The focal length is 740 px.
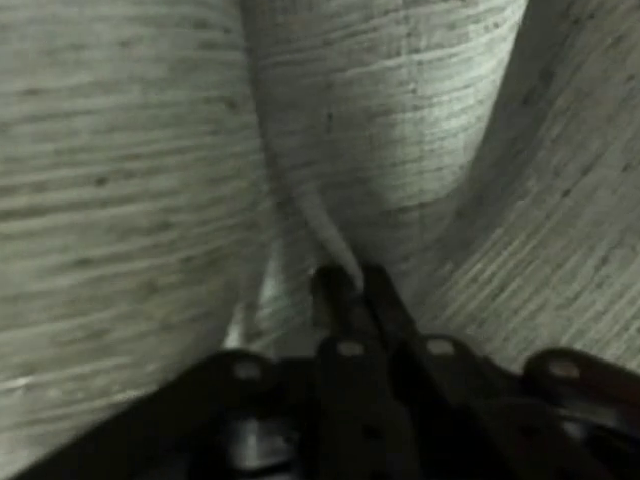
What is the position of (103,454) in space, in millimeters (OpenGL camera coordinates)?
(-29, -29, -97)

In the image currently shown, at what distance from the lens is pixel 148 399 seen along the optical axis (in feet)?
0.360

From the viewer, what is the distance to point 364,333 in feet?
0.443

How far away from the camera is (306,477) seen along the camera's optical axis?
5.03 inches

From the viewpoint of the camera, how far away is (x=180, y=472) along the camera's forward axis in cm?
10.3

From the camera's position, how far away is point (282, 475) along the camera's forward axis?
0.414 ft

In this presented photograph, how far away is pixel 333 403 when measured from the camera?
10.6 cm

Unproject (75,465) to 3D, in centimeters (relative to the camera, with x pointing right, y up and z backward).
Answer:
(-3.2, -3.0, -9.5)

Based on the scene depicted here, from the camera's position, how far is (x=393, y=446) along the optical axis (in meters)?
0.097

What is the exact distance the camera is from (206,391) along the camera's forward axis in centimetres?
11.2

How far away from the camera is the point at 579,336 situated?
0.162m

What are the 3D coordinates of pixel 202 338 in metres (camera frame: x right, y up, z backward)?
(-0.022, -0.018, -0.134)
